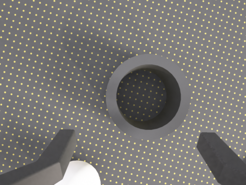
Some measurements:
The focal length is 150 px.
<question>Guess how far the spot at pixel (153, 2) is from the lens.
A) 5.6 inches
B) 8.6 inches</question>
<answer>B) 8.6 inches</answer>
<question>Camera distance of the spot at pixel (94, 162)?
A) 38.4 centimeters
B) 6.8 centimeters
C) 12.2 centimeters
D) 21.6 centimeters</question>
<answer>D) 21.6 centimeters</answer>
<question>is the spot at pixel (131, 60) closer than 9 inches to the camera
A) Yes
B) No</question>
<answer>A) Yes</answer>
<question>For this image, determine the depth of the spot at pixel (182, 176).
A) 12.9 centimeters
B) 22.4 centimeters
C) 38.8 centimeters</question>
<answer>B) 22.4 centimeters</answer>
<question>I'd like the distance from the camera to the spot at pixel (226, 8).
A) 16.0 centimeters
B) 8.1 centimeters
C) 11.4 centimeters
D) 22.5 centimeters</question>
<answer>D) 22.5 centimeters</answer>
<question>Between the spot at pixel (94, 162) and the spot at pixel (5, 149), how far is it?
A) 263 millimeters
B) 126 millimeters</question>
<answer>B) 126 millimeters</answer>
